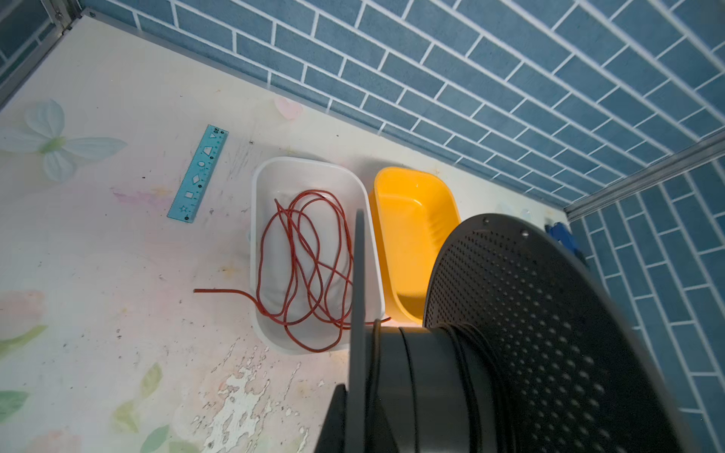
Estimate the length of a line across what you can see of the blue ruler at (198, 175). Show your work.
Actual size: about 15.7 cm
Edge pixels: (179, 220), (220, 128)
Apparent size = sqrt((220 - 179)^2 + (220 - 128)^2) = 101 px
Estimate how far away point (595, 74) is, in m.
0.446
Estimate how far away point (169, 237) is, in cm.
32.6
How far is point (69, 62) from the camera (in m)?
0.358
